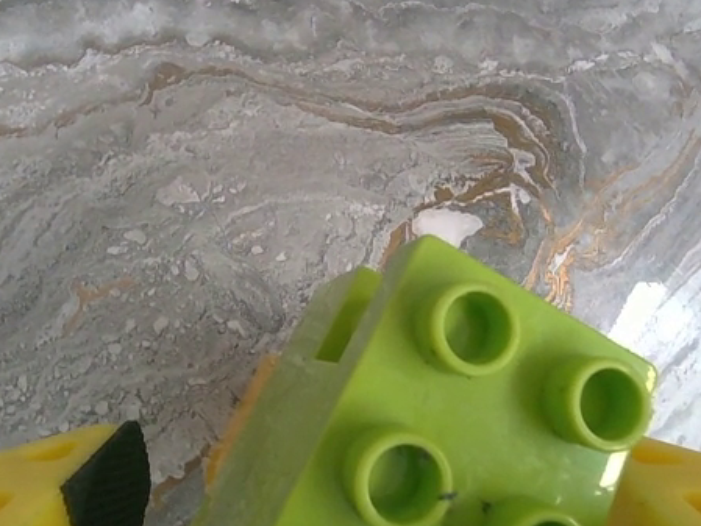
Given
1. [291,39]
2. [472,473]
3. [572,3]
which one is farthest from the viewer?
[572,3]

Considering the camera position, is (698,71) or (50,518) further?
(698,71)

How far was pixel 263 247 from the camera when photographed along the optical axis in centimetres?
16.7

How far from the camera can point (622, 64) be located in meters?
0.20

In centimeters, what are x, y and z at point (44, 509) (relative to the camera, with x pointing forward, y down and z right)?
(6.6, 2.6, -3.3)

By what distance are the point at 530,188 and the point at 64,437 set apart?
14.7cm

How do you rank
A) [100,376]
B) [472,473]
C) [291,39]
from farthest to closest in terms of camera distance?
[291,39], [100,376], [472,473]

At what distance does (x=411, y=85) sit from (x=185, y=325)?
0.10 metres

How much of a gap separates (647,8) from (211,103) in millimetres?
153

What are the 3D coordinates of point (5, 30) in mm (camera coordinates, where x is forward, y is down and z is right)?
(159, -63, -93)

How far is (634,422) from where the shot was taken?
6.8 cm

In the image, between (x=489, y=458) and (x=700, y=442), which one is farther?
(x=700, y=442)

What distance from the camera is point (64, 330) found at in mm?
154

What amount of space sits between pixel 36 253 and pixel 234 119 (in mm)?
63

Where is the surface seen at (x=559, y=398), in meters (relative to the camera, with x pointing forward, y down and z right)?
(0.067, 0.014, 0.022)

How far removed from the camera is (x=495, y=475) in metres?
0.07

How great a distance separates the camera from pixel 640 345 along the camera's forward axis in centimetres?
18.9

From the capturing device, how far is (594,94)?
19.7 centimetres

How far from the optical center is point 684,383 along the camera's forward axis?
7.49 inches

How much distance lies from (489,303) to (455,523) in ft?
0.08

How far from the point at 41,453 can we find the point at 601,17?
0.20 meters

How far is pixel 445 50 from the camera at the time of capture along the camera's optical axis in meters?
0.19

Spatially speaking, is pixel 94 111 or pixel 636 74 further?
pixel 636 74
